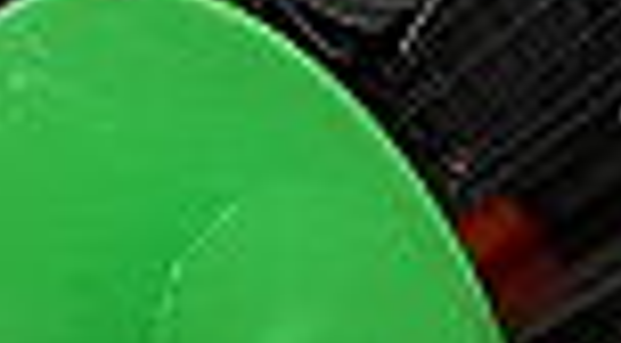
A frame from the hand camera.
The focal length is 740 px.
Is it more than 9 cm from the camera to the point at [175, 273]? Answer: Yes.
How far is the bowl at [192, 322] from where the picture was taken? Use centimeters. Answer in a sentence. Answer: The bowl at [192, 322] sits 20.4 cm from the camera.
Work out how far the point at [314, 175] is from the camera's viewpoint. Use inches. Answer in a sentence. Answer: Looking through the camera, the point at [314, 175] is about 6.6 in away.
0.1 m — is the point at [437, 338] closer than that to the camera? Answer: No.
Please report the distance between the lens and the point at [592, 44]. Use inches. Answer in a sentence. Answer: The range from the camera to the point at [592, 44] is 29.1 in.
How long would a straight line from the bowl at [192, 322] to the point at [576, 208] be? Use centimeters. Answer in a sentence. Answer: Going straight from the bowl at [192, 322] to the point at [576, 208] covers 55.4 cm.
